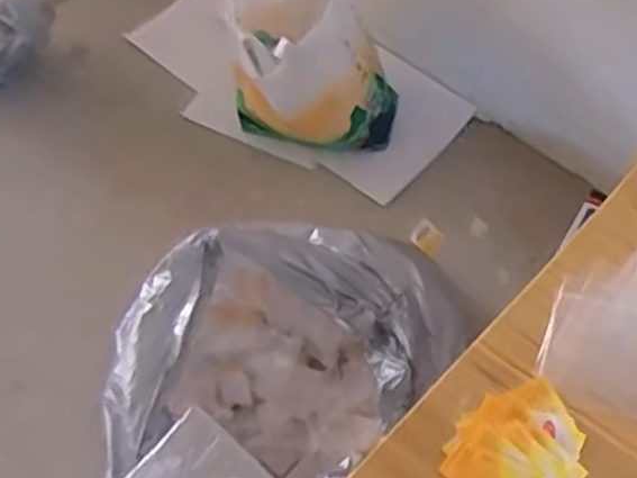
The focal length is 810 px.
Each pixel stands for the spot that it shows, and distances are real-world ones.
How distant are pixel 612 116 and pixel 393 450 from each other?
1084 mm

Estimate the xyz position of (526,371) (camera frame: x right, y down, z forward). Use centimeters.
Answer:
(13.2, 8.4, 49.8)

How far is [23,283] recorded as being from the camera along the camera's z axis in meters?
2.000

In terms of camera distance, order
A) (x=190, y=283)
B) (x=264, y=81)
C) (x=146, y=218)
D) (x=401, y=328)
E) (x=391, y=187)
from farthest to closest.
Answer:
(x=146, y=218) > (x=391, y=187) > (x=264, y=81) > (x=190, y=283) > (x=401, y=328)

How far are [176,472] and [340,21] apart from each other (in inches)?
39.34

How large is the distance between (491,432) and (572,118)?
1068mm

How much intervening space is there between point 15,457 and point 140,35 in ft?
4.719

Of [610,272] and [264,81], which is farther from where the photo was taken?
[264,81]

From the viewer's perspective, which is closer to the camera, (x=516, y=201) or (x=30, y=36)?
(x=516, y=201)

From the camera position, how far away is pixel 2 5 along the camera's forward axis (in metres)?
2.365

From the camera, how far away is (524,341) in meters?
0.507

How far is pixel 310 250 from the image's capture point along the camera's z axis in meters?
1.127

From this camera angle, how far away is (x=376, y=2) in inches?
59.25

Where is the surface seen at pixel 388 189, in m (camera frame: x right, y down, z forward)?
(0.137, -0.093, 1.573)

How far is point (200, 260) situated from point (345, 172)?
475 millimetres

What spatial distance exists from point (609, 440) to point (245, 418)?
0.764 m

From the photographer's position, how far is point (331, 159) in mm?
1632

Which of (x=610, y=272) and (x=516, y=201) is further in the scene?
(x=516, y=201)

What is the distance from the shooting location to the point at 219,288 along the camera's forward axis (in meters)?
1.241

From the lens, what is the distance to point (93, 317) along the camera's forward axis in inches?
71.24

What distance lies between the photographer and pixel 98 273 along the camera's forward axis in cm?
189.5

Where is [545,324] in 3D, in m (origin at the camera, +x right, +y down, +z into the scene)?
(0.147, 0.055, 0.507)

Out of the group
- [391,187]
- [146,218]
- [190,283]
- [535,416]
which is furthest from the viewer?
[146,218]
